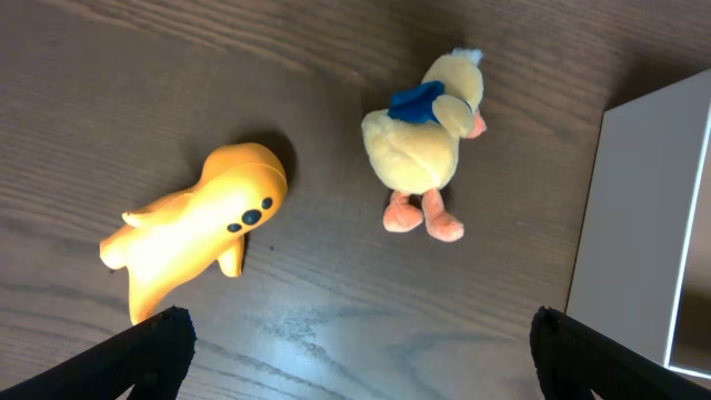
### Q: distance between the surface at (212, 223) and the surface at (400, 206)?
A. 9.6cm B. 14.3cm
B.

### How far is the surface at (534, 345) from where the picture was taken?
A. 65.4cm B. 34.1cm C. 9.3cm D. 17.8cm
C.

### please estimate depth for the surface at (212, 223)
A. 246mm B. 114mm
A.

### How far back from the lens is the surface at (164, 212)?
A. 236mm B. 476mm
A.

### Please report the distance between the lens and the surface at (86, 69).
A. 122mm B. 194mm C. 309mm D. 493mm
C.

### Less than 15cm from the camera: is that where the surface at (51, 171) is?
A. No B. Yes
A.

